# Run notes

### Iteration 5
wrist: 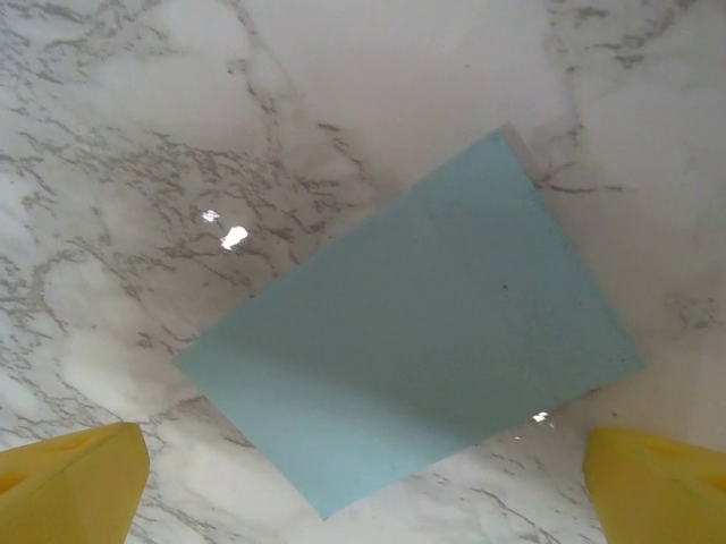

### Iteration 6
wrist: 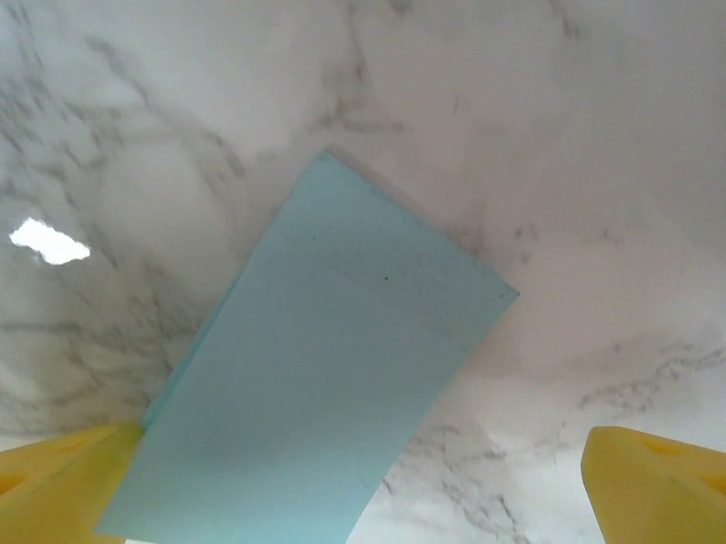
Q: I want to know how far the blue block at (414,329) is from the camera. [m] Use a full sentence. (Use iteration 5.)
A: The camera is separated from the blue block at (414,329) by 0.086 meters.
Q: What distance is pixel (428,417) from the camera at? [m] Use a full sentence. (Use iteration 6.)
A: The camera is separated from pixel (428,417) by 0.104 meters.
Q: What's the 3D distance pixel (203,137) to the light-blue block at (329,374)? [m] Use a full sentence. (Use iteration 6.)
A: The estimated distance from the light-blue block at (329,374) to pixel (203,137) is 0.052 meters.
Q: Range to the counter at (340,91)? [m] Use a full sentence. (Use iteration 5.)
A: The counter at (340,91) is at a depth of 0.078 meters.
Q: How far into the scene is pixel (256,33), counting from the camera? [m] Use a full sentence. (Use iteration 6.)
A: The estimated depth of pixel (256,33) from the camera is 0.073 meters.
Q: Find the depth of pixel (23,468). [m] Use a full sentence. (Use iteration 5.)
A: The z-distance from the camera to pixel (23,468) is 0.071 meters.
